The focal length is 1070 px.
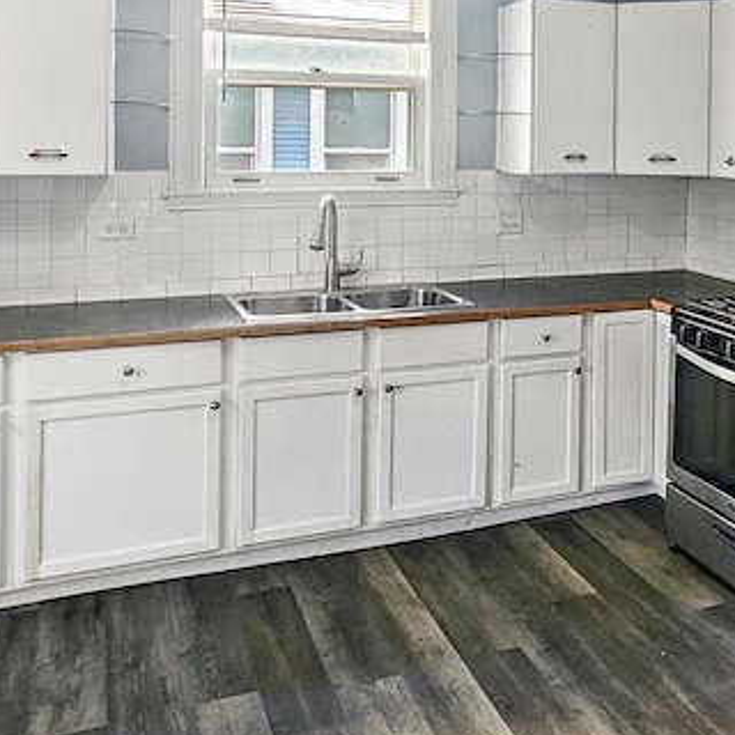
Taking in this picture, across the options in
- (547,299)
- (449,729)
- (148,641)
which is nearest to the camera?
(449,729)

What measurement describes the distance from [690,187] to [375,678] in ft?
9.43

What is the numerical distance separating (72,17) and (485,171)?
1.78 metres

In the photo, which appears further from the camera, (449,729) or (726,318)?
(726,318)

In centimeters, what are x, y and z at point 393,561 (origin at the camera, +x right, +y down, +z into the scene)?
(10, 69, 384)

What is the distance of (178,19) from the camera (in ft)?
13.4

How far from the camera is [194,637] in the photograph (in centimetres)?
335

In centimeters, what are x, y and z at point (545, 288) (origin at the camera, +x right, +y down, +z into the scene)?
(75, -33, 438)

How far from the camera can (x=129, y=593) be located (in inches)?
144

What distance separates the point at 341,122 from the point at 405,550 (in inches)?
68.6

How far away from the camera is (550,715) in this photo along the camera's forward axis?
282cm

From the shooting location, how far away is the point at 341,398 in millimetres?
3752

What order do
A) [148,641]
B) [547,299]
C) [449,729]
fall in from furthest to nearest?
[547,299]
[148,641]
[449,729]

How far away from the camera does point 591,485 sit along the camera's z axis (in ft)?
13.7

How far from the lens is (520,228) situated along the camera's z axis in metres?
4.62

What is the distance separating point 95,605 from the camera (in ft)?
11.8

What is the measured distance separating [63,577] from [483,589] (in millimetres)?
1350

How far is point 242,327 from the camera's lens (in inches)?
141

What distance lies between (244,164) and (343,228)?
46cm

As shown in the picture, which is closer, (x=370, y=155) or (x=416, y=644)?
(x=416, y=644)

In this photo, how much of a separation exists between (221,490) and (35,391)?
0.68 m

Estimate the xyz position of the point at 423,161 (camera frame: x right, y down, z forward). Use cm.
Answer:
(24, -86, 445)

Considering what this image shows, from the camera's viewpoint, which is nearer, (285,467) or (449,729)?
(449,729)
